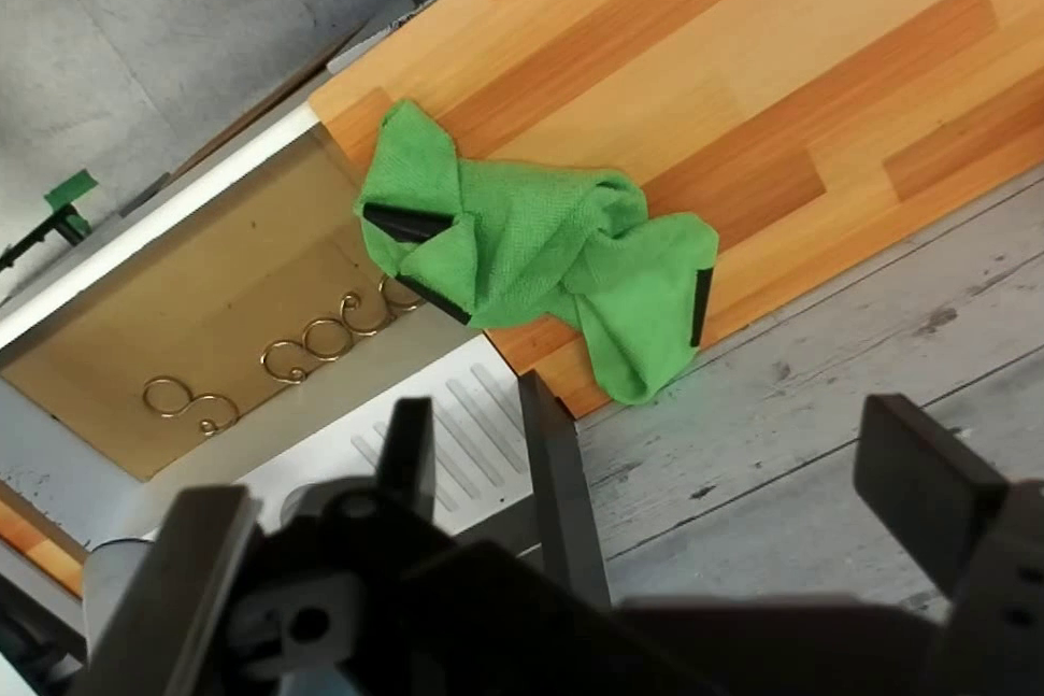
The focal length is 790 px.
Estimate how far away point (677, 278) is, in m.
0.429
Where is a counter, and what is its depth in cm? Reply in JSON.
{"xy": [866, 46], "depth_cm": 39.3}
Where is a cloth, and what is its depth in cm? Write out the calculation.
Pixel: (534, 241)
Endpoints: (372, 162), (702, 329)
Size in pixels = √((702 - 372)² + (329 - 162)²) = 370 px
Real size ≈ 20.2 cm
Depth = focal length · real size / size in pixels = 790 · 20.2 / 370 = 43.1 cm
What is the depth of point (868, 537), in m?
0.321
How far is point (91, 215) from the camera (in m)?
1.109
